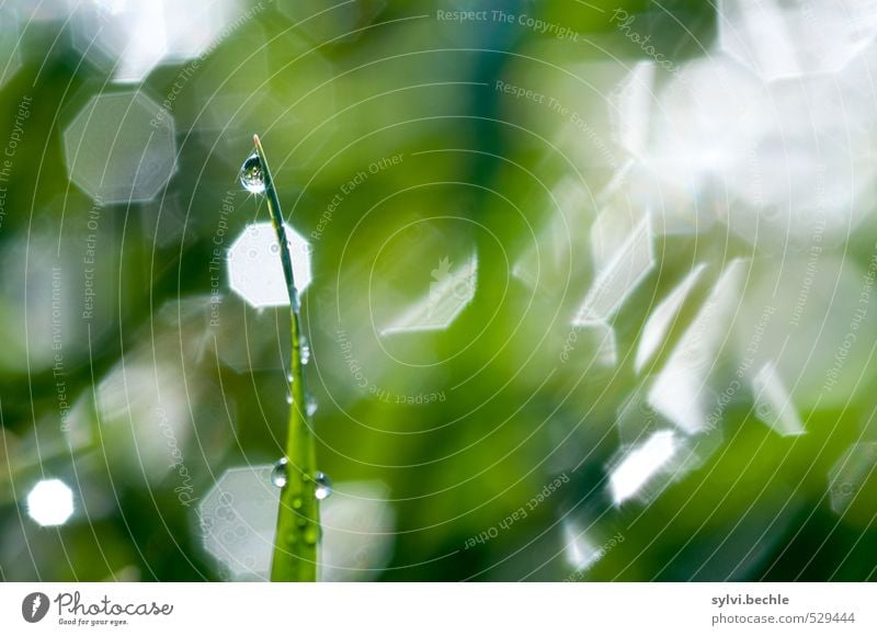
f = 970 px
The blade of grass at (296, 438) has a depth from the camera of 72 millimetres.
